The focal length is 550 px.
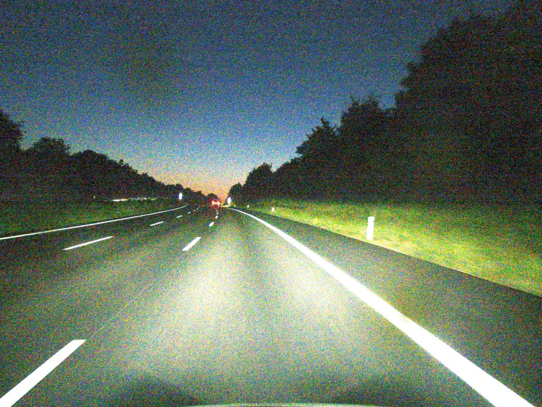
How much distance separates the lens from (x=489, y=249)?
14.8 meters

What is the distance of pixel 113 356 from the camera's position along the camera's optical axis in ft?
18.0

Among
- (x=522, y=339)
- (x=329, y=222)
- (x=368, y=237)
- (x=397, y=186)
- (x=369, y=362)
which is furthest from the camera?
(x=329, y=222)

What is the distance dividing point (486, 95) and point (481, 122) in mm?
1114

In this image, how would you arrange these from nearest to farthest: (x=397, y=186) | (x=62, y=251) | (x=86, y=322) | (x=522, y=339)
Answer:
(x=522, y=339) < (x=86, y=322) < (x=62, y=251) < (x=397, y=186)

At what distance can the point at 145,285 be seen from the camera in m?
10.1

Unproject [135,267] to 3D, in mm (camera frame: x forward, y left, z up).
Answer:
(12697, 3160, -1422)

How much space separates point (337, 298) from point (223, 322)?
8.22ft

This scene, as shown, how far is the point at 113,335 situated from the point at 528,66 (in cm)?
2273

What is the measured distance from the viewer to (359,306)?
8197mm

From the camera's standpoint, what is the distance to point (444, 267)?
43.7 ft

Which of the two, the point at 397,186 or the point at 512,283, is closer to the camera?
the point at 512,283

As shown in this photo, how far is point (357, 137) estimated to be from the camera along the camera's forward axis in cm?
5199

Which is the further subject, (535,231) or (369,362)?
(535,231)

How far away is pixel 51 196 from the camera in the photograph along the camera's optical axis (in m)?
35.1

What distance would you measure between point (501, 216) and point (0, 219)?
21708 mm

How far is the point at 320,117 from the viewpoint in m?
77.5

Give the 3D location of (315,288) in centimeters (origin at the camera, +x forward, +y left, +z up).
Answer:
(989, -80, -146)

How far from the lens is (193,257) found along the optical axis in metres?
15.2

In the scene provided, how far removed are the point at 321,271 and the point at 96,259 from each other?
6.10 metres

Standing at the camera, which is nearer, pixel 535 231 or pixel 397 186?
pixel 535 231

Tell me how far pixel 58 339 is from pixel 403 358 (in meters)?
3.75

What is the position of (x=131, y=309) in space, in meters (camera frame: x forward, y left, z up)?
(7.78, 1.99, -1.44)
